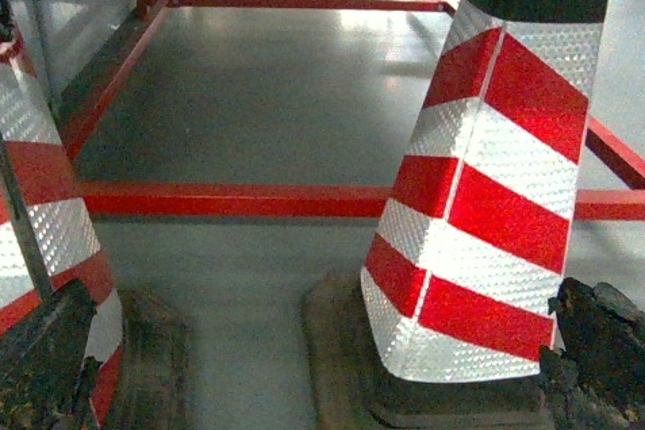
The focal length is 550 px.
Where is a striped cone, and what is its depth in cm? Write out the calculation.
Location: (463, 268)
Edges: (426, 98), (586, 123)
Span in pixels = sqrt((586 - 426)^2 + (123 - 98)^2) = 162 px
Real span: about 15.6 cm
Distance = focal length * real span / span in pixels = 550 * 15.6 / 162 = 53.0 cm
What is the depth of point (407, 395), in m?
0.64
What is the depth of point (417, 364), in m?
0.62
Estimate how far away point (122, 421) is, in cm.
61.4
